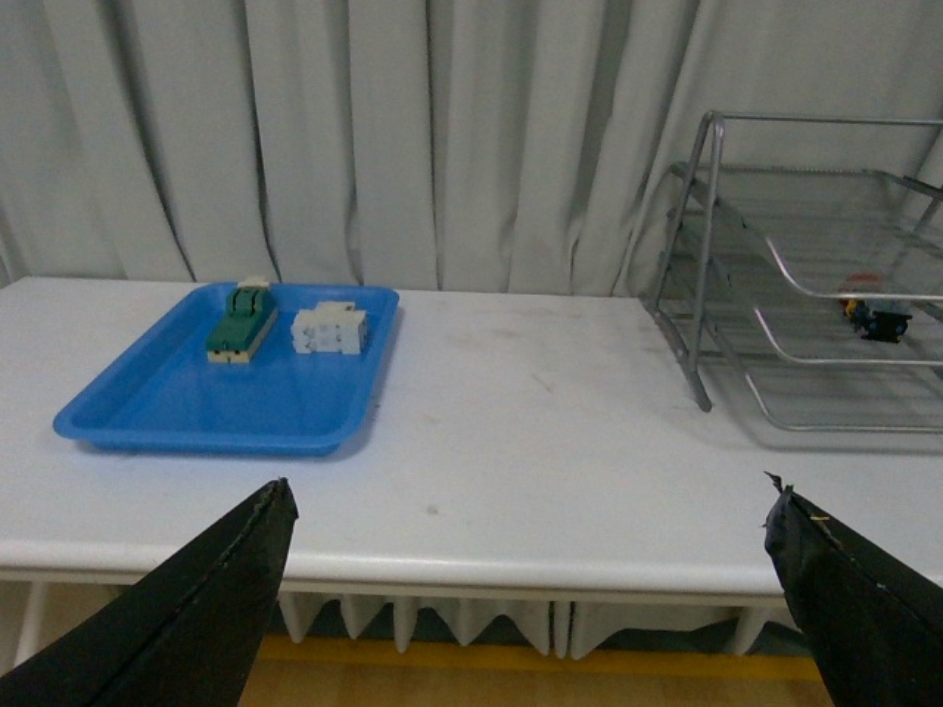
the rack near (x=774, y=254) left/right from fingers (inches) ... right by 9
fingers to the rack near (x=774, y=254) forward along the approach axis (inches) ... 14
